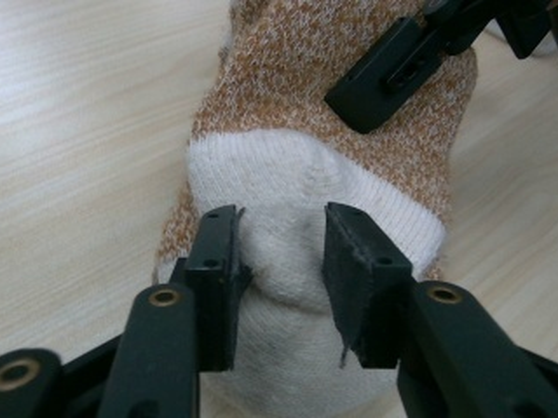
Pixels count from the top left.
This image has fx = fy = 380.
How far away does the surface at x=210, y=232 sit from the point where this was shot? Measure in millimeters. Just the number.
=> 88
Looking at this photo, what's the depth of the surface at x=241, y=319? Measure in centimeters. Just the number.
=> 11.9
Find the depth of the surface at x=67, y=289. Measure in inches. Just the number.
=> 5.7
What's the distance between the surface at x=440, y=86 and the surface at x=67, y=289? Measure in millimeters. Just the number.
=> 172
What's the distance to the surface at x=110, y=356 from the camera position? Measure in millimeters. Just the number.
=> 64
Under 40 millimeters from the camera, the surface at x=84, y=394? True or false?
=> false
